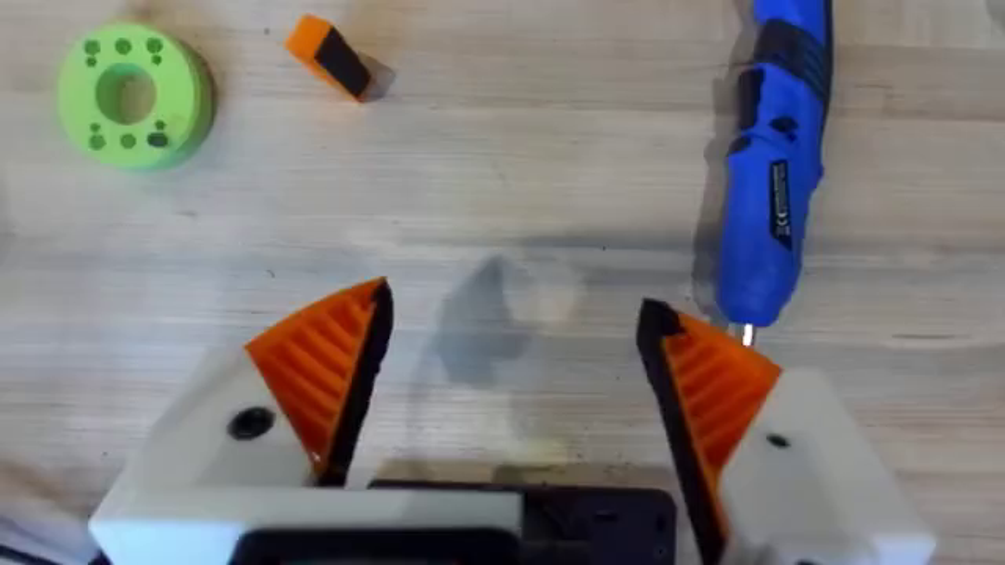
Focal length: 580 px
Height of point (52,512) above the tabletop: 0.000 m.
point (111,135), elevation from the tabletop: 0.020 m.
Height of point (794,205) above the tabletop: 0.042 m.
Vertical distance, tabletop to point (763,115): 0.034 m.
